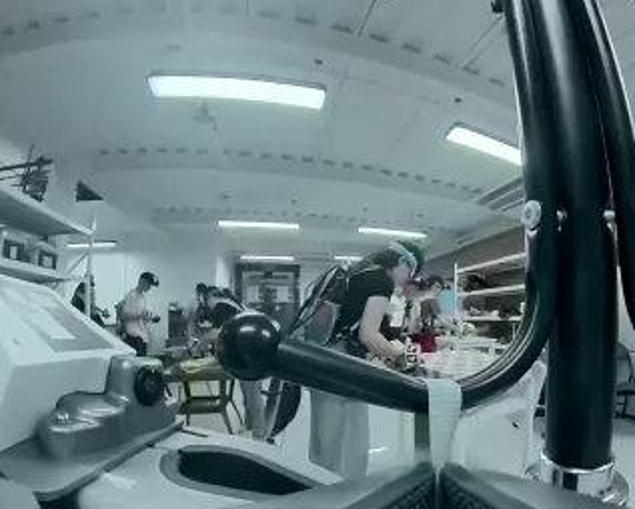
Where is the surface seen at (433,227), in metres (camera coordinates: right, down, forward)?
(1.912, -0.509, 4.888)

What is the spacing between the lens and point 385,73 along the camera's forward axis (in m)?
2.00

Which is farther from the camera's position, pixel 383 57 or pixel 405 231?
pixel 405 231

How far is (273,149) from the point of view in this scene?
11.911 ft

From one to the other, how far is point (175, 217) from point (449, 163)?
4350 mm

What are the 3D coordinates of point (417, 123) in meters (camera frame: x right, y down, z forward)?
(0.878, -1.302, 2.778)

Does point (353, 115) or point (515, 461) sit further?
point (353, 115)

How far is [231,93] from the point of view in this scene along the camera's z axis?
213.4 cm

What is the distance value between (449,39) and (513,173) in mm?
2260

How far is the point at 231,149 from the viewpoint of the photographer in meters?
3.65

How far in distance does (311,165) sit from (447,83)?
2.13 metres

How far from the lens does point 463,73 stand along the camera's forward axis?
200.2 cm

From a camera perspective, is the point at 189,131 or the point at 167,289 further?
the point at 167,289

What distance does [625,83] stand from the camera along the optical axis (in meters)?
1.44

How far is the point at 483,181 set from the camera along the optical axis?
3683 mm

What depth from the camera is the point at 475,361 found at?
1445mm

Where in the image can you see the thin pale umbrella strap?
(433, 413)

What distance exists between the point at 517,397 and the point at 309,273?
176.73 inches
